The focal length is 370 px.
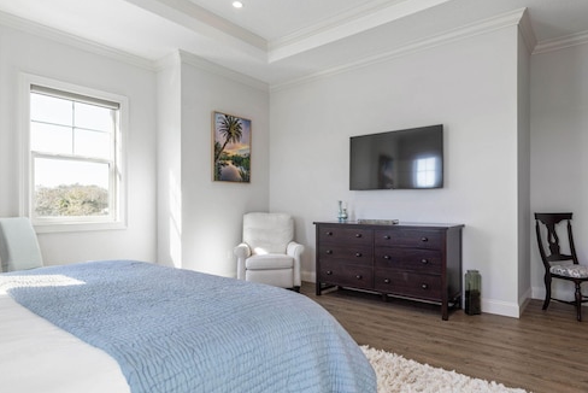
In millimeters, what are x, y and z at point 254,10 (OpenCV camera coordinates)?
(-376, -1842, 3794)

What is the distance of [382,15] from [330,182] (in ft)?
6.54

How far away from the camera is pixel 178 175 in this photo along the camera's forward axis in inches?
170

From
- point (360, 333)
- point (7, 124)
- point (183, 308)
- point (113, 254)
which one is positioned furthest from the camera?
point (113, 254)

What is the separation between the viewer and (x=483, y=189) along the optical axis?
3.51 metres

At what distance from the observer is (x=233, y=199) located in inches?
193

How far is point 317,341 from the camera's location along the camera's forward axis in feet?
4.22

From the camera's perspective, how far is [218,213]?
4.72 m

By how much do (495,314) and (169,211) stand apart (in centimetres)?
363

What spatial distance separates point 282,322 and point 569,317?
3.28 meters

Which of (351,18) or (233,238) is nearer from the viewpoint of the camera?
(351,18)

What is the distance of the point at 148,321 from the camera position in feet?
3.88

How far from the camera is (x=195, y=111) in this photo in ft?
14.8

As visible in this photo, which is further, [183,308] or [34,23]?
[34,23]

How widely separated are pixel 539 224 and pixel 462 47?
1.98 metres

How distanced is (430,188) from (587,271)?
157cm

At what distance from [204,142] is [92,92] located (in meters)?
1.23

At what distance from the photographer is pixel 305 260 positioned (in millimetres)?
5075

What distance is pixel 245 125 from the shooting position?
5.11 meters

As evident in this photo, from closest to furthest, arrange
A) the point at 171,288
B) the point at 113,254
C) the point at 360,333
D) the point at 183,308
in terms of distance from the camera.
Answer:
the point at 183,308 < the point at 171,288 < the point at 360,333 < the point at 113,254

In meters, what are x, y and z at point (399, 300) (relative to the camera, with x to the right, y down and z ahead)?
(1.15, 1.13, 3.94)

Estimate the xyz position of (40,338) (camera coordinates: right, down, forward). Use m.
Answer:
(-0.68, 0.38, 1.05)
